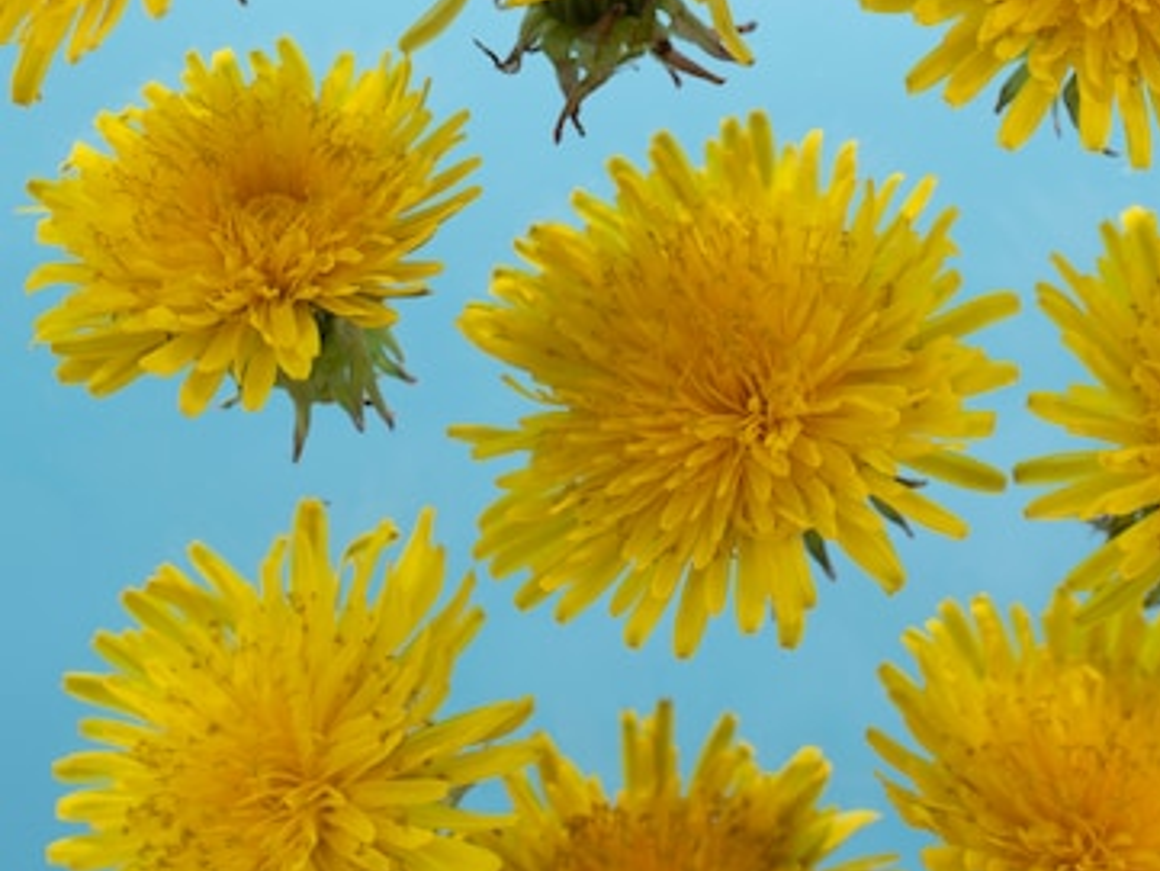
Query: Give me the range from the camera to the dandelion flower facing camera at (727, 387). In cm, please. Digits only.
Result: 29.3
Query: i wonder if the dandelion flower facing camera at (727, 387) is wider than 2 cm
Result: yes
